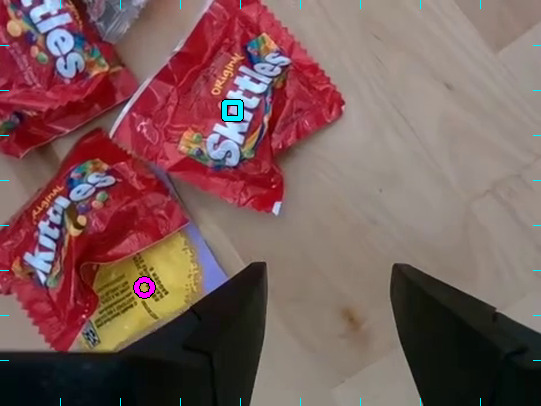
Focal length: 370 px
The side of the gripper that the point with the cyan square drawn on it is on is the left.
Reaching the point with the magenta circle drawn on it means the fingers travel 75 millimetres to the left, 31 millimetres down and 40 millimetres forward.
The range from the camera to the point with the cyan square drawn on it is 144 millimetres.
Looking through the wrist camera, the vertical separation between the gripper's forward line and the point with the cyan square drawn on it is 41 millimetres up.
